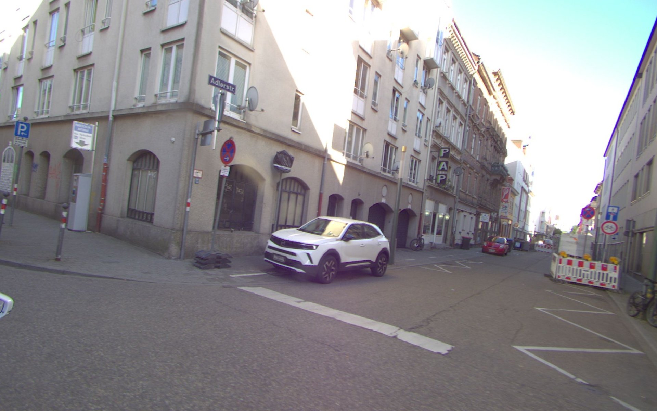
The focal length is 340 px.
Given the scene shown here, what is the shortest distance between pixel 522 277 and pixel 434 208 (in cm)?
888

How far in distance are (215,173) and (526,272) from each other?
17261 mm

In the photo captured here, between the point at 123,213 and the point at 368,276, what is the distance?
7322mm

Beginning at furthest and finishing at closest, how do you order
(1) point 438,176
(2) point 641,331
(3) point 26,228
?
(1) point 438,176
(3) point 26,228
(2) point 641,331

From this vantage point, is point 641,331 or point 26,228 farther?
point 26,228

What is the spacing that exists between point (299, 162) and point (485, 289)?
278 inches

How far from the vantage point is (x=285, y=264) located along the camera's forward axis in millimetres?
7878

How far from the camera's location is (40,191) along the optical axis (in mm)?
13403

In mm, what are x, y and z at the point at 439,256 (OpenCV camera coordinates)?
(6681, 2426, 20570)

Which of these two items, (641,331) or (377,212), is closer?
(641,331)

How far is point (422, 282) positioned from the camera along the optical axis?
1022 cm

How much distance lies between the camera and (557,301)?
10046 mm

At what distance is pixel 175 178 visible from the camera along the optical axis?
8.29 meters

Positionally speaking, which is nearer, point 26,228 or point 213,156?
point 213,156

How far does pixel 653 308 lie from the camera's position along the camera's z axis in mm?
8033

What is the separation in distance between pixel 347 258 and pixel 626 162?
1473 inches

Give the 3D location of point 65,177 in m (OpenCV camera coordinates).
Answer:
(-9.51, -1.29, 12.16)

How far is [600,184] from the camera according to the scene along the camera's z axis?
56424 mm

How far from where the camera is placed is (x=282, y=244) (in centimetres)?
796

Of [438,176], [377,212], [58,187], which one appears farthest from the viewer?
[438,176]

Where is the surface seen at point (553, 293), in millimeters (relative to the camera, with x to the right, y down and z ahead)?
(7705, 2602, 11624)

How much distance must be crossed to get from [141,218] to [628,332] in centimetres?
1214

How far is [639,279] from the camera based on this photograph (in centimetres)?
2072
